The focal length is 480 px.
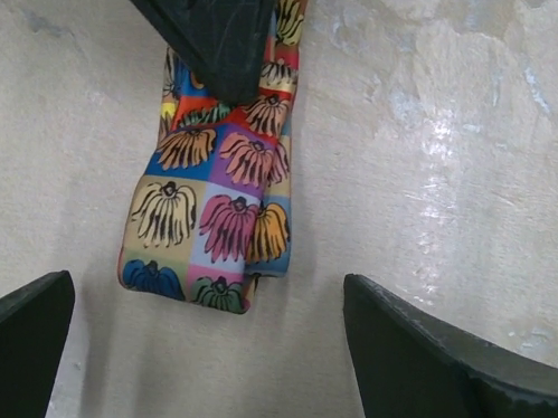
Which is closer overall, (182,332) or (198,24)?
(198,24)

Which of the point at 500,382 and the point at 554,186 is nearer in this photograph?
the point at 500,382

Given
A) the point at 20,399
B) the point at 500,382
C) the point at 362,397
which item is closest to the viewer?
the point at 500,382

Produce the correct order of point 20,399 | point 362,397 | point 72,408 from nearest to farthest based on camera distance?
point 20,399
point 362,397
point 72,408

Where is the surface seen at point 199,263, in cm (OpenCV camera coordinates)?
(-2.1, 1.4, 12.8)

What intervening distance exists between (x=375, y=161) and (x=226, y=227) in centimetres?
6.3

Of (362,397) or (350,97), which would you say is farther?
(350,97)

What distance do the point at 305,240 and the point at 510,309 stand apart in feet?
0.227

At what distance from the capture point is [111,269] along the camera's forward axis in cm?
15.8

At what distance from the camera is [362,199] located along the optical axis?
16.5 cm

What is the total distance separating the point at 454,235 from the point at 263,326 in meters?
0.070

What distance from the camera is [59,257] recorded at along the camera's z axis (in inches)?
6.22

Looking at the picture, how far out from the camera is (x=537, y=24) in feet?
0.569

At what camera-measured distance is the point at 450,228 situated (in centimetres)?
16.5

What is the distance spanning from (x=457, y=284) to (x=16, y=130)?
6.29 inches

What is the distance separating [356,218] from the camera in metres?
0.164

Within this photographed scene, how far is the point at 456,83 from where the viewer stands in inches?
6.70

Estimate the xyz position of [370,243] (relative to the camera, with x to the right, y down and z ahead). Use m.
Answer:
(0.030, 0.011, 0.164)

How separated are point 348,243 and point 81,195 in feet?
0.303

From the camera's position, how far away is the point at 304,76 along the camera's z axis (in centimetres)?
16.8

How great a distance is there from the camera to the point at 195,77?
0.148 meters

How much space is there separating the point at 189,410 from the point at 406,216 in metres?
0.096

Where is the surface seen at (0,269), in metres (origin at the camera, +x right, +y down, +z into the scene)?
(-0.096, 0.021, 0.157)
